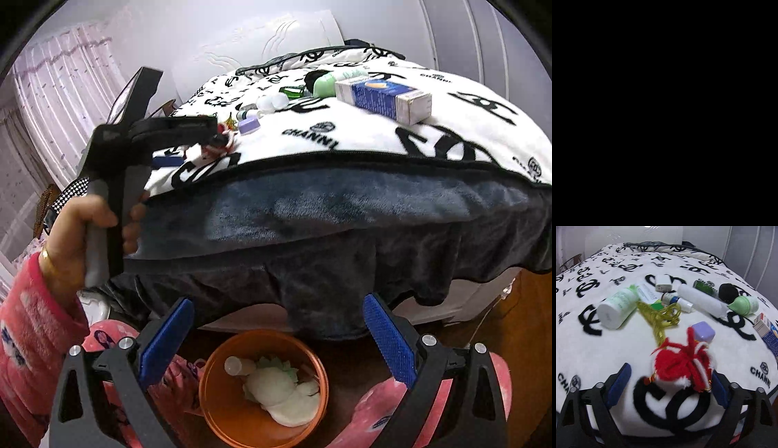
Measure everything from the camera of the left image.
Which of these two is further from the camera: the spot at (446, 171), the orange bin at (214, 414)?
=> the orange bin at (214, 414)
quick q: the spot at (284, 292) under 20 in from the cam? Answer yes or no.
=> yes
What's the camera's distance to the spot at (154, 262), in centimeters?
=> 24.3 cm
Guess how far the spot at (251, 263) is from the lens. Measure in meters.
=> 0.209 m
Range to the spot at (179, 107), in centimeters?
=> 90.8 cm
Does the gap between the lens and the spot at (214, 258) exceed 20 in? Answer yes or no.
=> no
